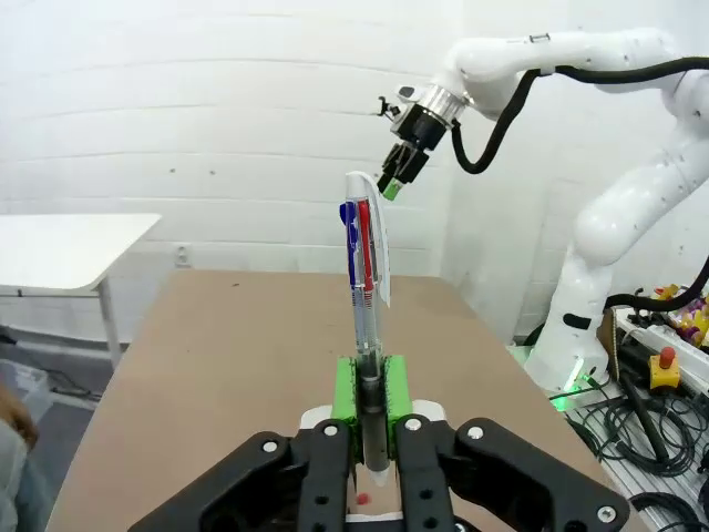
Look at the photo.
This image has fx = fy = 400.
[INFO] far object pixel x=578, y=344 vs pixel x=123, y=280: Pixel x=123, y=280.
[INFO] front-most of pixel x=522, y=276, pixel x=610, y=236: Pixel x=610, y=236.
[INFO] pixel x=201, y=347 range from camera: 21.1 inches.
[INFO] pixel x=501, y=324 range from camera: 80.3 inches.
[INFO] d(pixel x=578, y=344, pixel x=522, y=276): 52.6 inches.
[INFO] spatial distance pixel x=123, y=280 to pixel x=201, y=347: 56.1 inches.
